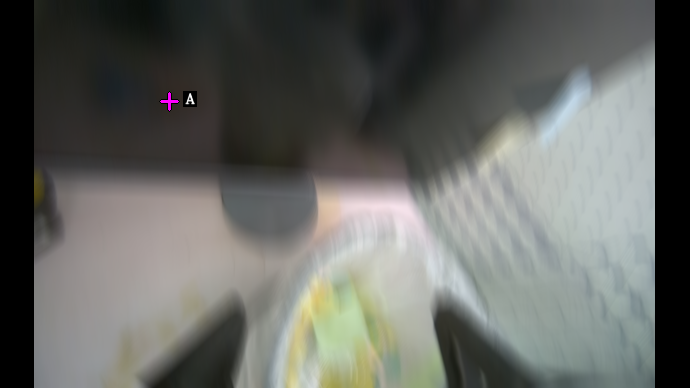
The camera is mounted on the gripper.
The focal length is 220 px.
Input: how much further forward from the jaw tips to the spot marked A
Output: 9.1 centimeters forward.
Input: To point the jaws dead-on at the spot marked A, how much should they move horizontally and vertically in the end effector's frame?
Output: 11.4 centimeters left and 7.2 centimeters up, then it's aligned.
